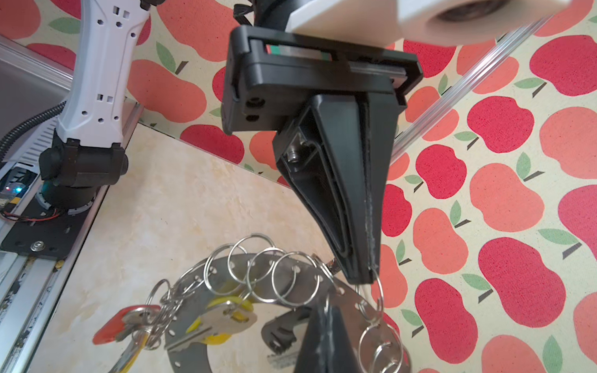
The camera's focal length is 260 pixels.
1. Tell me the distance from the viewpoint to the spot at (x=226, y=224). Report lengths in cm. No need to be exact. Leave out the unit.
66
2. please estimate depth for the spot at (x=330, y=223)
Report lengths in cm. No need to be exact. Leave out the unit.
14
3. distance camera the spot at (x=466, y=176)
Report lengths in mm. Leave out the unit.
728
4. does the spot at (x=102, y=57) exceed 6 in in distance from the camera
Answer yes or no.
Yes.
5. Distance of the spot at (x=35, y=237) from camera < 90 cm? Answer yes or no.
Yes.
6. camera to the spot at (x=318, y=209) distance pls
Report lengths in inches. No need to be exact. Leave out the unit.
6
